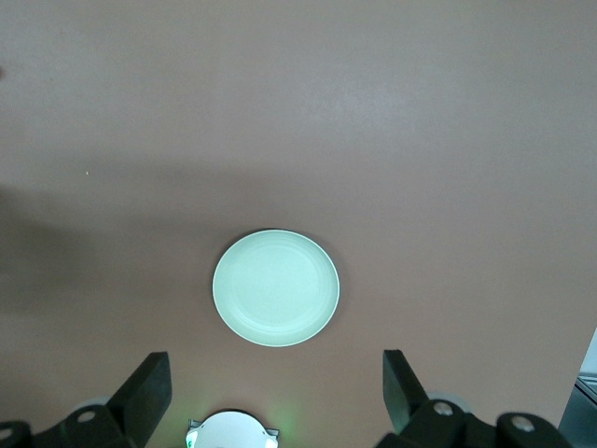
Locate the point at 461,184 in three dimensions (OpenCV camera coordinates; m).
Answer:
(0.274, -0.070, 0.614)

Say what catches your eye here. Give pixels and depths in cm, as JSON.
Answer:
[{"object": "green plate", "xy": [277, 288], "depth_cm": 65.4}]

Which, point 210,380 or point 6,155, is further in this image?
point 210,380

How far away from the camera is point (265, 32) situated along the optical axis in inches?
21.73

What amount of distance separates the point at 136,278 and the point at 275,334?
0.275 metres

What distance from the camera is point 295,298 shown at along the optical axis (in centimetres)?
65.7

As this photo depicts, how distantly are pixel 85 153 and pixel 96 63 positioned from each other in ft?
0.473

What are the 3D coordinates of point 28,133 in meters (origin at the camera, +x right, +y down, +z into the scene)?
(-0.449, -0.153, 0.590)

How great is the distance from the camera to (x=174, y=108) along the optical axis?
0.581 meters

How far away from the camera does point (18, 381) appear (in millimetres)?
711

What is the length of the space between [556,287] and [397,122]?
1.419 feet

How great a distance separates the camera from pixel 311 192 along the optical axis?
0.617 meters

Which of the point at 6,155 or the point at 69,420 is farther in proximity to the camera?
the point at 6,155

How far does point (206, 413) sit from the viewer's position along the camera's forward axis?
2.413 feet

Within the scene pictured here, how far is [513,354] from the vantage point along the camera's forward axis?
0.701 m

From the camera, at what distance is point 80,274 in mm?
654

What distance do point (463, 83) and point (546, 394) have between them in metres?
0.638

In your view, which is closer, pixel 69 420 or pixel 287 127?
pixel 69 420
